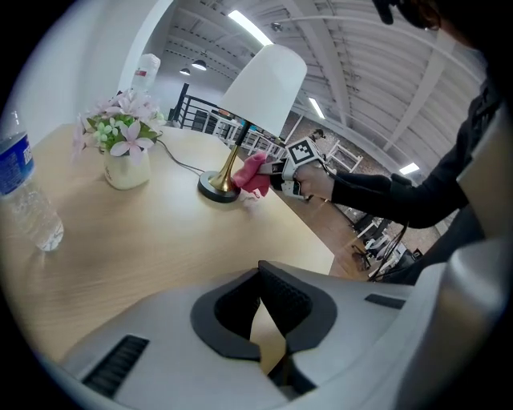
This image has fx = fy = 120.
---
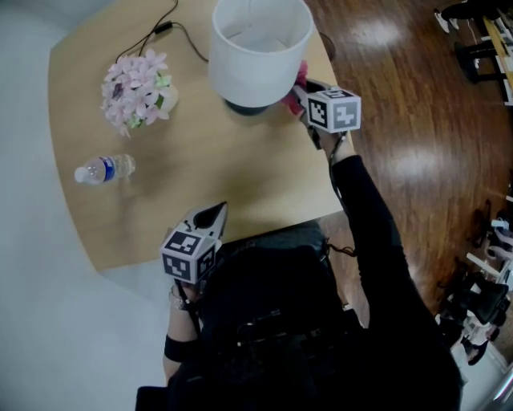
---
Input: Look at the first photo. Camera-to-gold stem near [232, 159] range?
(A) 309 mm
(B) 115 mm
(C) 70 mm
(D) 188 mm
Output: A
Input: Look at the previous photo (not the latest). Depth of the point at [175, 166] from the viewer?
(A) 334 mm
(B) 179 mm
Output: A
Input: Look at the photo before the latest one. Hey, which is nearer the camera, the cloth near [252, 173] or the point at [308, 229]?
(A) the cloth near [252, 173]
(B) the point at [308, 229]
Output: A
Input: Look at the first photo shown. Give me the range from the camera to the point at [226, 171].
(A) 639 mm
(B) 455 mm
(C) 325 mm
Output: C
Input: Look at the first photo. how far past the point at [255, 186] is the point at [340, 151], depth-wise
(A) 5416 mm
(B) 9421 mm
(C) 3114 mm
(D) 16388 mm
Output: C
